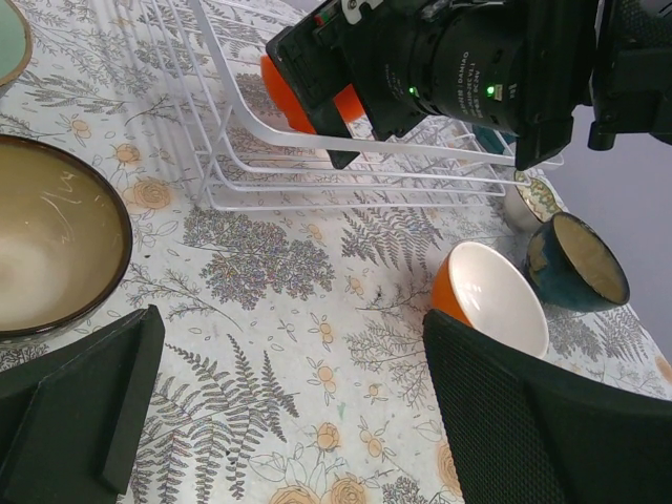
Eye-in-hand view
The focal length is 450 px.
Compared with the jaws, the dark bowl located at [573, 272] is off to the right.
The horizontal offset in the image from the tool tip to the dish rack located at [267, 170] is 0.9 inches to the left.
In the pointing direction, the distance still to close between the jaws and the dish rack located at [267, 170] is 9.2 inches.
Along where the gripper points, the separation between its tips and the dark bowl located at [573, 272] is 8.4 inches.
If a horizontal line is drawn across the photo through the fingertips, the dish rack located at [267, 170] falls above it.
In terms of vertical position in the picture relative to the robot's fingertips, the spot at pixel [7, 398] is further down.
